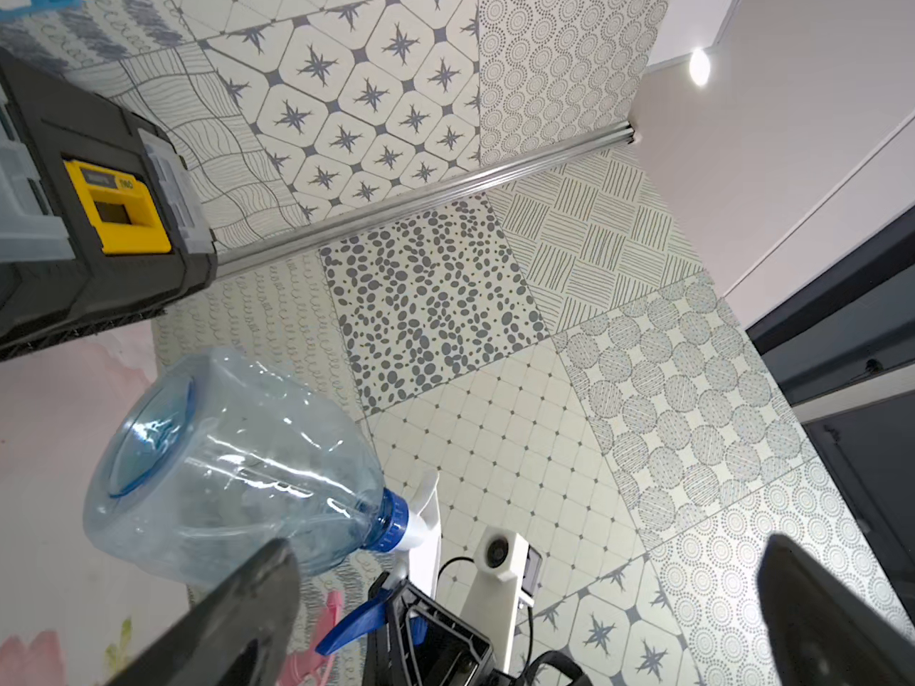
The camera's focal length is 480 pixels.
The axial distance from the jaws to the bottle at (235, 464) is 8cm.
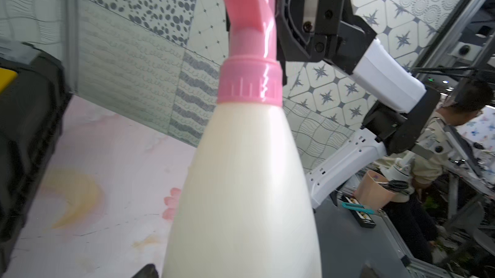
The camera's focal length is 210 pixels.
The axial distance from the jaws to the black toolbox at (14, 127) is 20cm.
